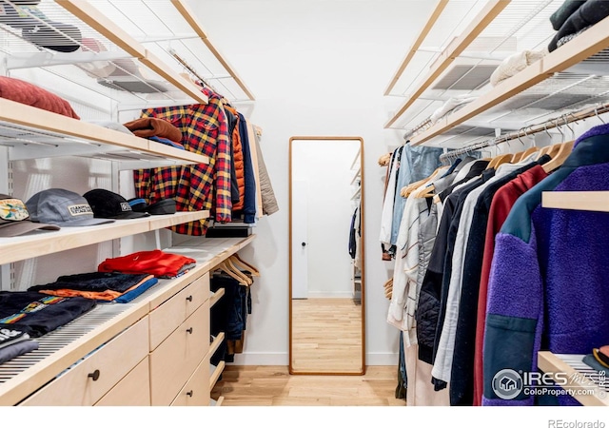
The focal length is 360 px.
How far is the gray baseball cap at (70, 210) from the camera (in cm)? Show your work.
Edges: (25, 202), (114, 221)
Real size ≈ 25.3 cm
Size in the image = √((114 - 25)² + (221 - 202)²) = 91 px
Distance = focal length × real size / size in the image = 360 × 25.3 / 91 = 100.1 cm
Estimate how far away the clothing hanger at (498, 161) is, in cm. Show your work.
Edges: (487, 166), (512, 154)
Real size ≈ 9.7 cm
Size in the image = √((512 - 487)² + (166 - 154)²) = 28 px
Distance = focal length × real size / size in the image = 360 × 9.7 / 28 = 124.7 cm
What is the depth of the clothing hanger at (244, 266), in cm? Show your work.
Edges: (230, 256), (258, 276)
Real size ≈ 24.8 cm
Size in the image = √((258 - 230)² + (276 - 256)²) = 34 px
Distance = focal length × real size / size in the image = 360 × 24.8 / 34 = 262.6 cm
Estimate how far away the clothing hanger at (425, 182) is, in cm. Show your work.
Edges: (400, 196), (446, 166)
Real size ≈ 27.9 cm
Size in the image = √((446 - 400)² + (196 - 166)²) = 55 px
Distance = focal length × real size / size in the image = 360 × 27.9 / 55 = 182.6 cm
